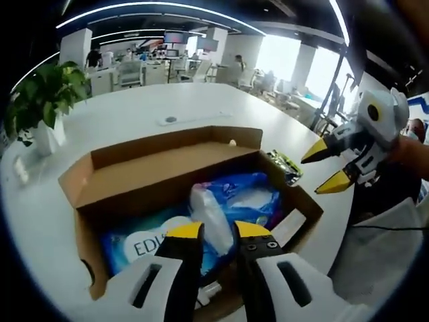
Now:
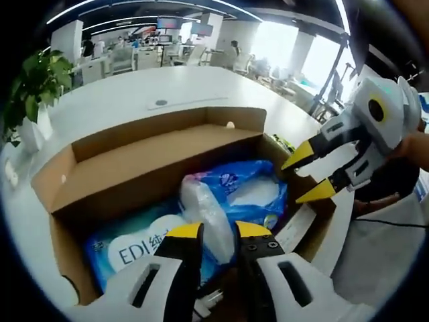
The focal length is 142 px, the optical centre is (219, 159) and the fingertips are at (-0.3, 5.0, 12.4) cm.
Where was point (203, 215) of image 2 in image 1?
[207, 216]
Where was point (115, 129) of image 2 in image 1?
[131, 143]
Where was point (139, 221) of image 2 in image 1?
[153, 219]
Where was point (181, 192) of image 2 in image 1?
[190, 197]
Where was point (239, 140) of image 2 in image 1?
[239, 156]
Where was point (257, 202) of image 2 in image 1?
[251, 205]
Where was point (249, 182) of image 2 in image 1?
[246, 190]
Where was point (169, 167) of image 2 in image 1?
[182, 177]
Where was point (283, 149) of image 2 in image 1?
[278, 164]
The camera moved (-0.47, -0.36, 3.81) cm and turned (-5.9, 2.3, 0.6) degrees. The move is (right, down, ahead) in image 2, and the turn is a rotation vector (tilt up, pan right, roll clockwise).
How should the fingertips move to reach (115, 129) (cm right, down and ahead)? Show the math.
Match in image 1: (131, 143)
Lens distortion: too large to triangulate
Estimated depth ≈ 19.5 cm
Right of the camera ≈ -18.2 cm
Down from the camera ≈ -5.3 cm
Offset = (right, down, depth) - fingertips = (-18.2, -5.3, 19.5) - (-0.3, 5.0, 12.4) = (-17.9, -10.3, 7.1) cm
Between the fingers? no
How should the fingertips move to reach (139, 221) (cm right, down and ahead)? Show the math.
Match in image 1: (153, 219)
Lens distortion: significant, but it mostly cancels in the depth
With the camera's turn undone = (153, 219) rotated by (5.9, -2.3, -0.6) degrees = (149, 204)
Parallax in y = 204 - 221 = -17 px
Pixels from centre = 204 - 159 = 45 px
Depth = (focal length × move down - pixels from centre × move ahead) / parallax = (142 × (-0.36) - 45 × 3.81) / (-17) = (-51.12 - 171.45) / (-17) = -222.57 / (-17) = 13.1 cm
Right of the camera ≈ -9.1 cm
Down from the camera ≈ 6.9 cm
Offset = (right, down, depth) - fingertips = (-9.1, 6.9, 13.1) - (-0.3, 5.0, 12.4) = (-8.8, 1.9, 0.7) cm
Between the fingers? no
